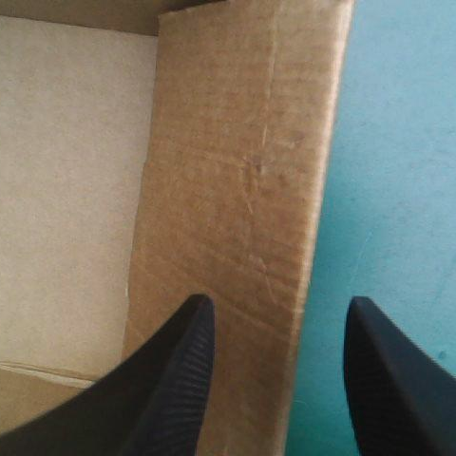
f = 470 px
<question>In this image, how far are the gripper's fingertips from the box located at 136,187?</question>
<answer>5.0 in from the fingertips.</answer>
